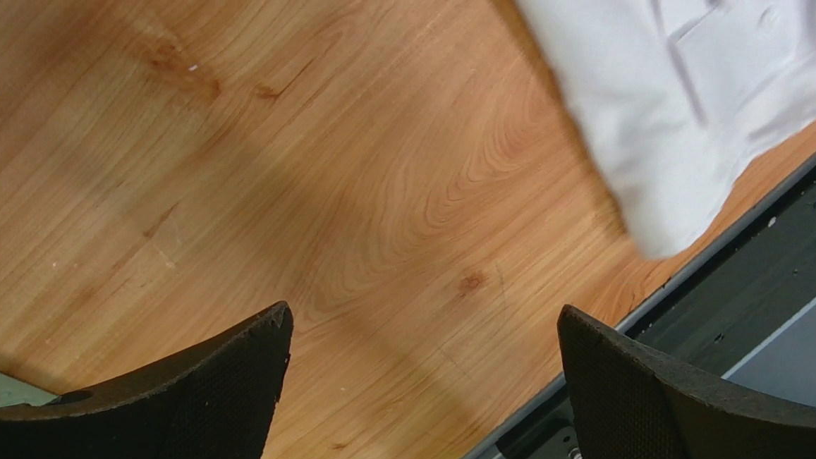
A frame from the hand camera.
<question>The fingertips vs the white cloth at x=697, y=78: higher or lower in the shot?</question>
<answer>Lower.</answer>
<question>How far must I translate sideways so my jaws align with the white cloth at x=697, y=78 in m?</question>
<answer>Right 0.146 m.</answer>
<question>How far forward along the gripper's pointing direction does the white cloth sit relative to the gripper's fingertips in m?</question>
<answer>~0.152 m.</answer>
